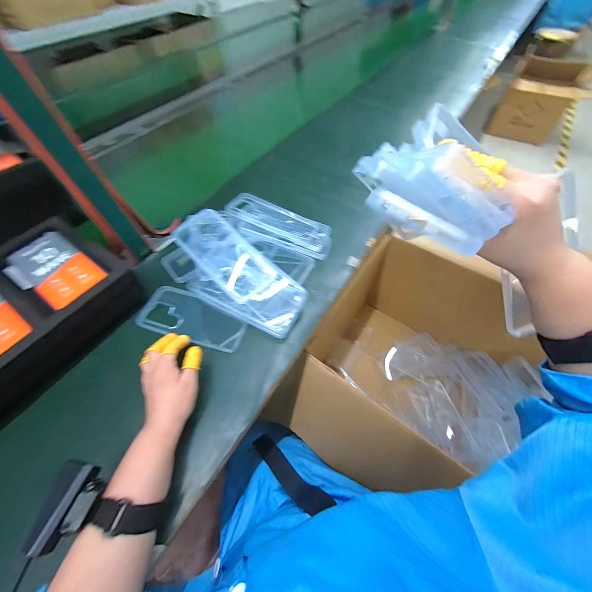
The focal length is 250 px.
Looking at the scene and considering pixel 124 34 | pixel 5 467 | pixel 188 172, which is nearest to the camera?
pixel 5 467

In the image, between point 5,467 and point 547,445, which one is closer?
point 547,445

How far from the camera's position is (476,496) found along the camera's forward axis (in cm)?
21.0

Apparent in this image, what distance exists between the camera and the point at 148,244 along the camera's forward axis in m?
0.49

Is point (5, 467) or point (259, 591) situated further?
point (5, 467)

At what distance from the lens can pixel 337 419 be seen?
45.5cm

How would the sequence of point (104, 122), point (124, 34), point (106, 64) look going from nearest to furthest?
point (104, 122)
point (106, 64)
point (124, 34)

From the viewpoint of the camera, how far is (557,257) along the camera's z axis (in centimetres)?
20.8

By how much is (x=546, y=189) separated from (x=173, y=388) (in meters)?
0.41

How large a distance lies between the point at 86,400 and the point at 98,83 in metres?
1.97

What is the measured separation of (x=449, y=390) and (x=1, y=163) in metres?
1.06

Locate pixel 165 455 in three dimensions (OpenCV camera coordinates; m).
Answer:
(-0.152, 0.186, 0.290)

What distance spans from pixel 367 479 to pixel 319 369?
0.20 metres

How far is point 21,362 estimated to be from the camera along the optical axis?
31.3 cm

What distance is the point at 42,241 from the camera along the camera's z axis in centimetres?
42.3

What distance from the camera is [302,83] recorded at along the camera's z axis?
187.9cm

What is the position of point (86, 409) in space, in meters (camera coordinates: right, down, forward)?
(-0.312, 0.169, 0.371)

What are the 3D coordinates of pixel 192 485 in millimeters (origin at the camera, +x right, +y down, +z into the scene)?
(-128, 233, 306)

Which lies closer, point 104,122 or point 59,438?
point 59,438

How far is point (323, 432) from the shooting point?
0.47 meters

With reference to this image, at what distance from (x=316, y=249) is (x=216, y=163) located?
0.99 meters

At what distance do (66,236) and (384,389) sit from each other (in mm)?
790

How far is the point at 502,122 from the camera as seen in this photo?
2.03 m
